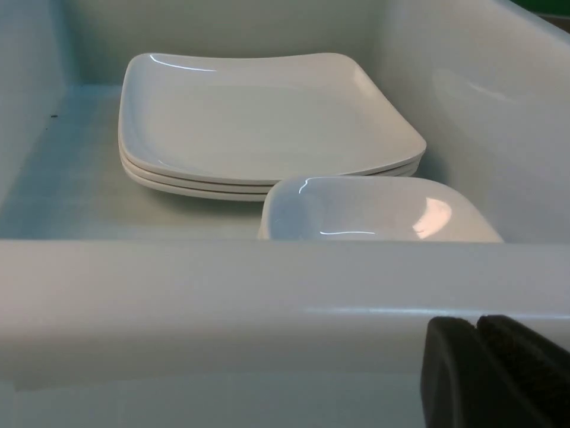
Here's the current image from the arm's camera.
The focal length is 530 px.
the spot at (398, 273) depth (mm) = 132
depth to the spot at (142, 32) (mm) = 534
distance between the spot at (142, 32) and the spot at (483, 131) (mm) = 340
